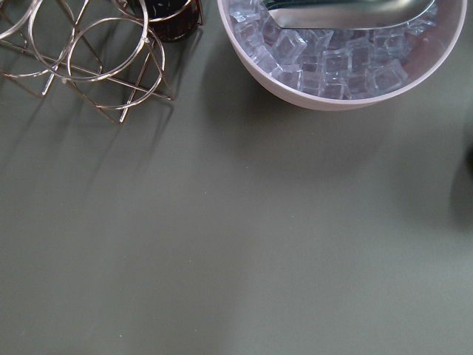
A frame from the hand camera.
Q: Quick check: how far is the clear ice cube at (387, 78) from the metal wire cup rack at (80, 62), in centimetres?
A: approx 31.1 cm
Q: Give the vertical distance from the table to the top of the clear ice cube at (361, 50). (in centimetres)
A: Its top is 6.1 cm up.
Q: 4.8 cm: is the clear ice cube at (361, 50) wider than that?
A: No.
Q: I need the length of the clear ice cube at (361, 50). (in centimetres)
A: It's about 2.9 cm long.
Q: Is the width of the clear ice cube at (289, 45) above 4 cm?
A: No.
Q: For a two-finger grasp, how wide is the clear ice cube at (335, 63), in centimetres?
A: Something like 2.4 cm.
